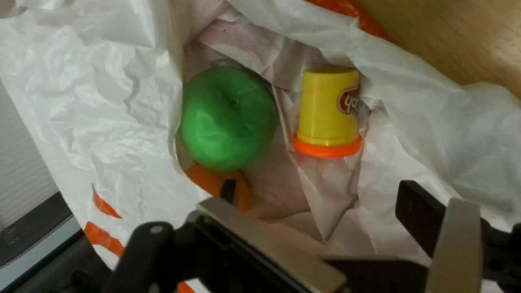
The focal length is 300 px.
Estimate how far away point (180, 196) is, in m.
0.19
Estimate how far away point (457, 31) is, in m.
0.18
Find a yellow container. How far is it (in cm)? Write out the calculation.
Pixel: (325, 109)
Edge pixels: (300, 112), (357, 112)
Size in pixels = 357 - 300 = 57 px
Physical size: about 3.7 cm
Depth = focal length * physical size / size in pixels = 300 * 3.7 / 57 = 19.5 cm
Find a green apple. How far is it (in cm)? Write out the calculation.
Pixel: (228, 118)
Edge pixels: (222, 171), (236, 67)
Size in pixels = sqrt((236 - 222)^2 + (171 - 67)^2) = 105 px
Physical size: about 7.3 cm
Depth = focal length * physical size / size in pixels = 300 * 7.3 / 105 = 20.9 cm
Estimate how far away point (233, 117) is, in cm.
19.7
